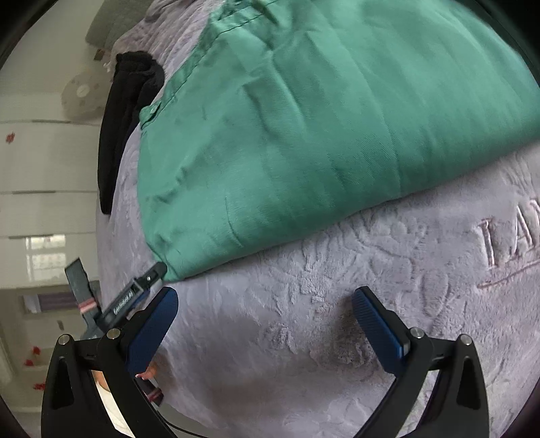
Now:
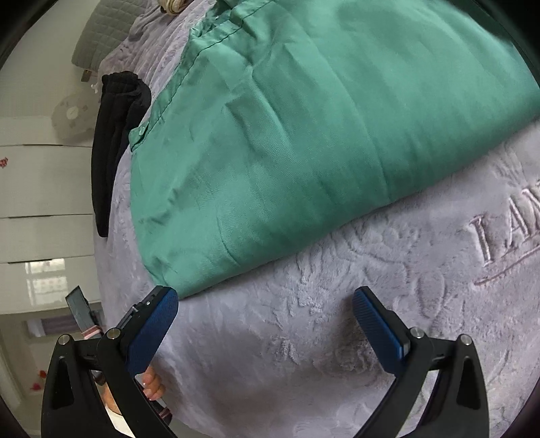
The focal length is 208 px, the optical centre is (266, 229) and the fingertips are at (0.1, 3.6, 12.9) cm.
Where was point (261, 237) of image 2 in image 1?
[269, 219]
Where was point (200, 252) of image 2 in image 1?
[205, 232]
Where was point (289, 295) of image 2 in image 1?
[291, 282]
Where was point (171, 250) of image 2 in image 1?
[175, 229]
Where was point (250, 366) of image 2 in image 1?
[245, 353]
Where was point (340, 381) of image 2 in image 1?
[335, 374]
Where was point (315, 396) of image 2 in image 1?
[309, 388]
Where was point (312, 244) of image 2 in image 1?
[319, 232]
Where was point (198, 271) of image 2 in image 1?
[202, 251]
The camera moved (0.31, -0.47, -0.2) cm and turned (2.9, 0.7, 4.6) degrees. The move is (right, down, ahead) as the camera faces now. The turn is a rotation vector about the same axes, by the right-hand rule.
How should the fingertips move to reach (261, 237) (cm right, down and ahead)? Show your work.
In image 1: (269, 219)
Lens distortion: small
Without the rotation = (269, 219) rotated by (-2.9, -0.7, -4.6) degrees = (266, 229)
Parallax in y = 229 − 237 = -8 px, too small to triangulate
Depth by eye ≈ 13.5 cm
Right of the camera = (x − centre x) × depth / focal length = (261 − 266) × 13.5 / 208 = -0.3 cm
Down from the camera = (y − centre y) × depth / focal length = (237 − 229) × 13.5 / 208 = 0.5 cm
From the fingertips = (right, down, depth) − fingertips = (-0.3, 0.5, 13.5) − (0.1, 3.6, 12.9) = (-0.4, -3.1, 0.6) cm
Between the fingers? no
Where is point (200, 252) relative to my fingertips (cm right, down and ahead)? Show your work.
In image 1: (205, 232)
Lens distortion: small
Without the rotation = (205, 232) rotated by (-2.9, -0.7, -4.6) degrees = (203, 248)
Parallax in y = 248 − 252 = -4 px, too small to triangulate
Depth by eye ≈ 17.9 cm
Right of the camera ≈ -5.9 cm
Down from the camera ≈ 2.1 cm
From the fingertips = (right, down, depth) − fingertips = (-5.9, 2.1, 17.9) − (0.1, 3.6, 12.9) = (-6.0, -1.5, 5.0) cm
Between the fingers? no
